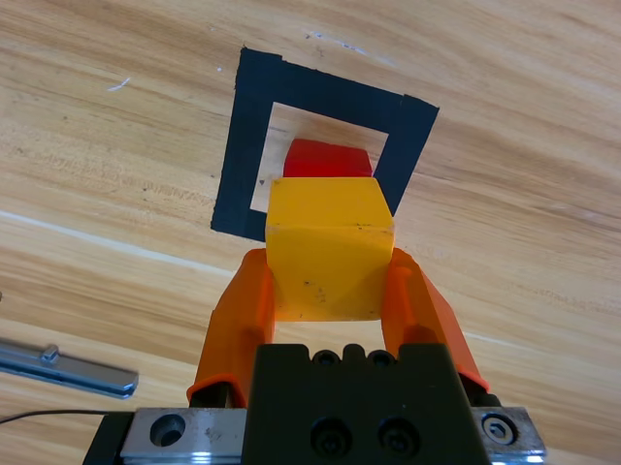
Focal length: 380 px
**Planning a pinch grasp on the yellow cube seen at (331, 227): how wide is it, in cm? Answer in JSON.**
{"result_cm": 4.1}

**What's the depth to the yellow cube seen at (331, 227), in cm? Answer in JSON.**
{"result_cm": 12.0}

